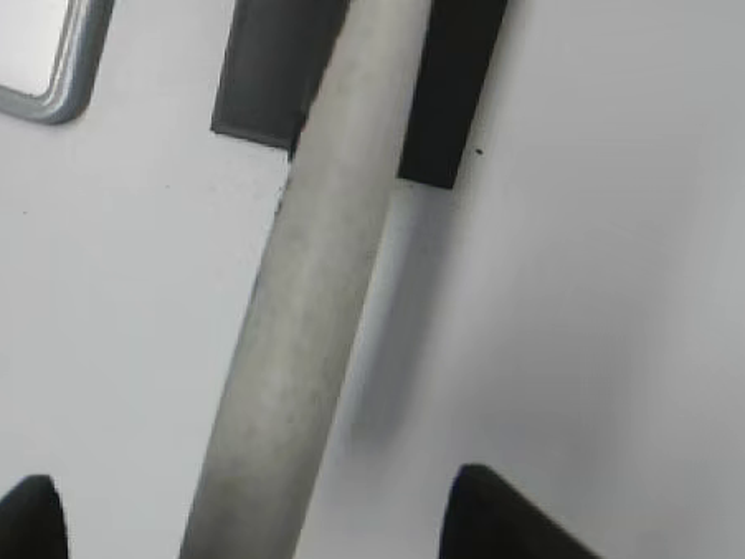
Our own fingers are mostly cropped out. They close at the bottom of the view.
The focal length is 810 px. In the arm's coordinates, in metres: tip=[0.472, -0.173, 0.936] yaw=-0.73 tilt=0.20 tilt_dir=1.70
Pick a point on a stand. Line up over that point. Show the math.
Stand: pixel (278, 65)
Where the gripper would land: (259, 524)
Error right in the image ≈ -0.014 m, after correcting for the viewing angle (in raw pixels, the point is right of the landing spot)
Error up in the image ≈ 0.075 m
Image right, in the arm's axes = (cos(yaw), sin(yaw)) = (cos(-0.73), sin(-0.73)) = (0.745, -0.667)
Image up, in the arm's axes = (-sin(yaw), cos(yaw)) = (0.667, 0.745)
Move = error right × image right + error up × image up = -0.014 × (0.745, -0.667) + 0.075 × (0.667, 0.745) = (0.040, 0.065) m
Goal = tip + move = (0.472, -0.173) + (0.040, 0.065) = (0.512, -0.108) m
Length of the move = √(0.040² + 0.065²) = 0.076 m
Lined up to begin with (within 0.02 m)? 0.076 ≥ 0.02, so no
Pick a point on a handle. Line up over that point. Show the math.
Handle: pixel (288, 354)
Where the gripper would land: (259, 524)
Error right in the image ≈ 0.004 m
Error up in the image ≈ 0.027 m
Image right, in the arm's axes = (cos(yaw), sin(yaw)) = (cos(-0.73), sin(-0.73)) = (0.745, -0.667)
Image up, in the arm's axes = (-sin(yaw), cos(yaw)) = (0.667, 0.745)
Move = error right × image right + error up × image up = 0.004 × (0.745, -0.667) + 0.027 × (0.667, 0.745) = (0.021, 0.017) m
Goal = tip + move = (0.472, -0.173) + (0.021, 0.017) = (0.493, -0.156) m
Length of the move = √(0.021² + 0.017²) = 0.027 m
Lined up to begin with (within 0.02 m)? 0.027 ≥ 0.02, so no
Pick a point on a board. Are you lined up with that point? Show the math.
Board: pixel (45, 91)
Where the gripper would land: (259, 524)
Error right in the image ≈ -0.085 m
Error up in the image ≈ 0.066 m
Image right, in the arm's axes = (cos(yaw), sin(yaw)) = (cos(-0.73), sin(-0.73)) = (0.745, -0.667)
Image up, in the arm's axes = (-sin(yaw), cos(yaw)) = (0.667, 0.745)
Move = error right × image right + error up × image up = -0.085 × (0.745, -0.667) + 0.066 × (0.667, 0.745) = (-0.019, 0.106) m
Goal = tip + move = (0.472, -0.173) + (-0.019, 0.106) = (0.453, -0.067) m
Length of the move = √((-0.019)² + 0.106²) = 0.108 m
Lined up (within 0.02 m)? 0.108 ≥ 0.02, so no
